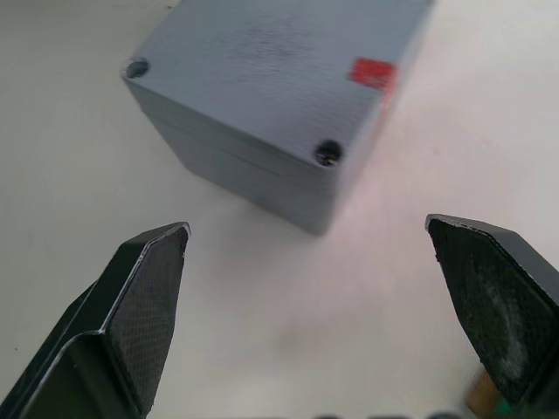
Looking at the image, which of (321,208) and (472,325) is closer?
(472,325)

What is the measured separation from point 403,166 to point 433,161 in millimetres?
13

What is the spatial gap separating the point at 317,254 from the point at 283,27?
0.084 m

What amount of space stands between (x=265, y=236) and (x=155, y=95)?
6.9cm

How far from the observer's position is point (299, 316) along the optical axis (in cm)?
12.8

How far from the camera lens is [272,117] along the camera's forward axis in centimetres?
9.6

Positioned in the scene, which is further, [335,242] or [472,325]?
[335,242]

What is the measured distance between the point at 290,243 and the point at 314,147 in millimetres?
59

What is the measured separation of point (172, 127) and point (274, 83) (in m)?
0.041

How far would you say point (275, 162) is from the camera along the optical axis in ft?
0.333

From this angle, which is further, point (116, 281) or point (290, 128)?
point (290, 128)

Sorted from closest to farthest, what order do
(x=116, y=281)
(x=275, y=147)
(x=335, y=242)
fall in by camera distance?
(x=116, y=281) < (x=275, y=147) < (x=335, y=242)

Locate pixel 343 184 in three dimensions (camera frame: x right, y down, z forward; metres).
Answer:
(0.020, -0.007, 0.107)

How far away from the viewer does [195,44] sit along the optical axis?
10.7cm

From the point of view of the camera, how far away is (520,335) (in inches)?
2.51

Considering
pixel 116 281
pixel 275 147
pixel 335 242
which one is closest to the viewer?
pixel 116 281

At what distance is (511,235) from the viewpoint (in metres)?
0.073

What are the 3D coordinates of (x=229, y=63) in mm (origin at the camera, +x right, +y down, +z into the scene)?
(-15, -44, 104)

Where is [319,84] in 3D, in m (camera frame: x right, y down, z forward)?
(0.012, -0.036, 0.100)

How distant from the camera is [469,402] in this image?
0.364 feet

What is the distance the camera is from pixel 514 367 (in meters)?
0.065

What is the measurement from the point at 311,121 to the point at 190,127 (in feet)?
0.134

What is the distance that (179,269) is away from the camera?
3.73 inches
